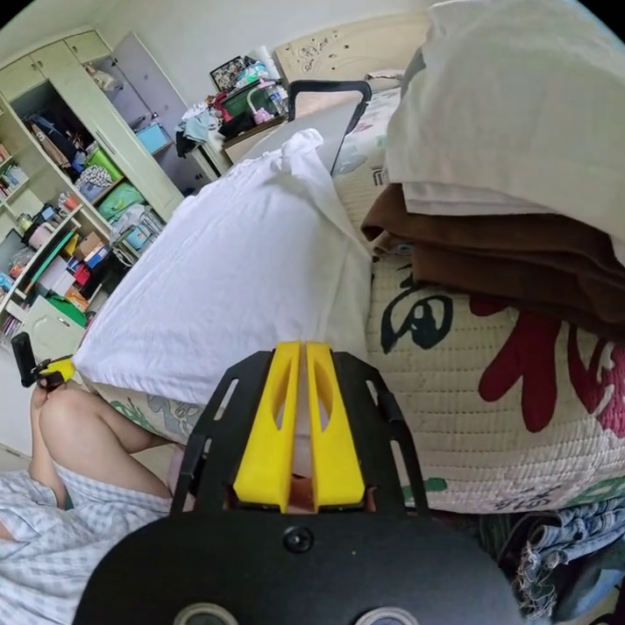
Work out how much farther the spot at pixel x=220, y=192 lies from the camera than the spot at pixel x=434, y=528 does. [millimeters] Answer in JSON. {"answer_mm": 566}
Is the spot at pixel x=170, y=181 or the spot at pixel x=89, y=272 the nearer one? Answer in JSON. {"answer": "spot at pixel x=89, y=272"}
Please compute the straight-line distance between the spot at pixel x=440, y=308 and the spot at pixel x=220, y=192. [millimeters] Answer in JSON. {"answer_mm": 635}
Is the spot at pixel x=440, y=308 or the spot at pixel x=370, y=447 the nearer one? Answer in JSON. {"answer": "spot at pixel x=370, y=447"}
